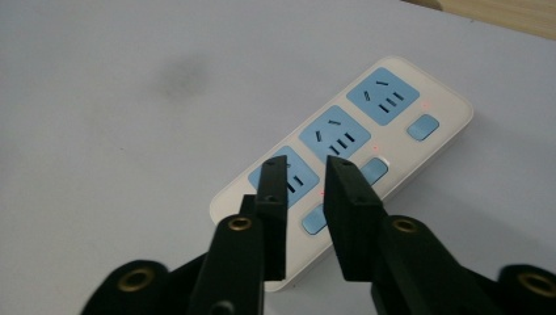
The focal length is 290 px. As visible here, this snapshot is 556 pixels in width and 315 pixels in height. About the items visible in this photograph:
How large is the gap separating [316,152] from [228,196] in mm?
61

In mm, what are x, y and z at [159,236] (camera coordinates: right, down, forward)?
(-87, 59, 210)

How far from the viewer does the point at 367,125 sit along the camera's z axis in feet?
0.580

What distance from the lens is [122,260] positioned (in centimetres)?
21.0

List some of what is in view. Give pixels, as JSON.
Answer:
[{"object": "power strip", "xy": [354, 155]}]

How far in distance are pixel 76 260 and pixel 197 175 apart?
0.114 m

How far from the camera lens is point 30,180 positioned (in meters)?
0.263

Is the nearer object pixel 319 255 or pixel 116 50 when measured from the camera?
pixel 319 255

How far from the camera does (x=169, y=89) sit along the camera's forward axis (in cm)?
26.5

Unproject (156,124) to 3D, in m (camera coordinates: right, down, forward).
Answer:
(-0.107, -0.029, 0.253)

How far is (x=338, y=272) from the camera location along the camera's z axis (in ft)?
0.570

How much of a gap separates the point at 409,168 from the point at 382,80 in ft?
0.203

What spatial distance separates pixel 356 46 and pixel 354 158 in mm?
116

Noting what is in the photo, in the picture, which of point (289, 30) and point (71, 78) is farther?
point (71, 78)

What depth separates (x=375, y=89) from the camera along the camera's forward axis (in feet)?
0.608

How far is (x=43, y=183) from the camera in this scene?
0.845ft

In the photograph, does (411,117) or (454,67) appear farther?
(454,67)

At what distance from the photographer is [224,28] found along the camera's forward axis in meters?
0.282
